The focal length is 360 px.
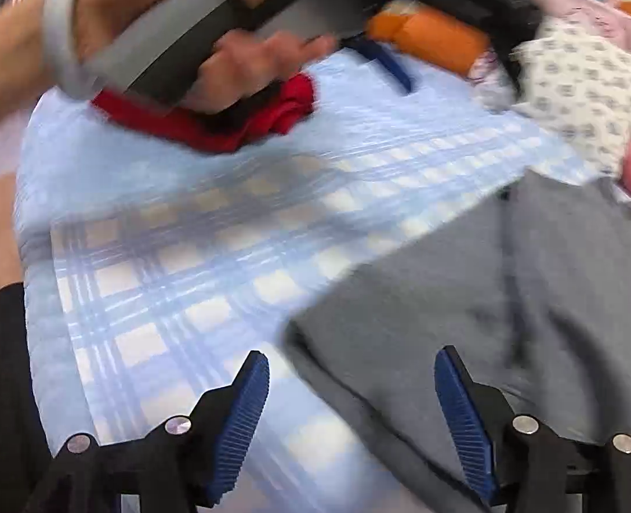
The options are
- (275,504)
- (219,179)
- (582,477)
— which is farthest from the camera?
(219,179)

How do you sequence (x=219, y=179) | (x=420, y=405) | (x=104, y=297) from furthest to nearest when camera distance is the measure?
1. (x=219, y=179)
2. (x=104, y=297)
3. (x=420, y=405)

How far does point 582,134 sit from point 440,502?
0.743 meters

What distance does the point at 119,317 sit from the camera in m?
0.218

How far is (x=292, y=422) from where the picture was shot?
0.175 meters

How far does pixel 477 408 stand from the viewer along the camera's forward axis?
0.080 meters

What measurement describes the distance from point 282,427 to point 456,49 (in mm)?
1089

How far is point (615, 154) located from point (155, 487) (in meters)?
0.842

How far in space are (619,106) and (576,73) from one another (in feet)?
0.397

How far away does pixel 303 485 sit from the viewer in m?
0.149

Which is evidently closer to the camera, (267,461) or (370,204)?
(267,461)

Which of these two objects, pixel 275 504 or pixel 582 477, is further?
pixel 275 504

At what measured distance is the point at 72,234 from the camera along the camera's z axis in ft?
0.888

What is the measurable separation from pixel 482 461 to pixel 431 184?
0.380 m

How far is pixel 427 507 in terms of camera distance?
0.138 meters

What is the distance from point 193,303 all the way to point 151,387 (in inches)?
2.74

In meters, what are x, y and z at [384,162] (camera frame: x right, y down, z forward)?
(0.084, -0.117, 0.427)

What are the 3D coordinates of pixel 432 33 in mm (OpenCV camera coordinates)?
(352, -714, 929)

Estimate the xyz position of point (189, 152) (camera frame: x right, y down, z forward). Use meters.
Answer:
(-0.143, -0.115, 0.370)

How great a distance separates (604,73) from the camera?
51.2 cm

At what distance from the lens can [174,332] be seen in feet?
0.713

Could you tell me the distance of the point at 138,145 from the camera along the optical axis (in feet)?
1.221

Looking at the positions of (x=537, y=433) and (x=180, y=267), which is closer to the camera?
(x=537, y=433)
